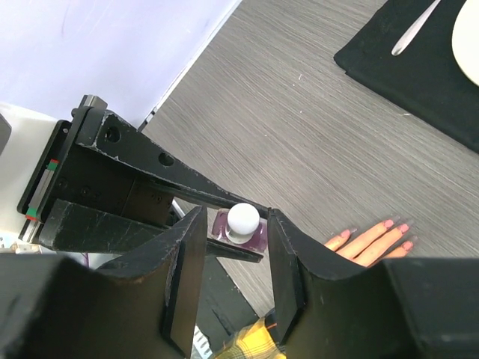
Q1. distance from fingertips to the purple polish bottle? Answer in mm.
A1. 12 millimetres

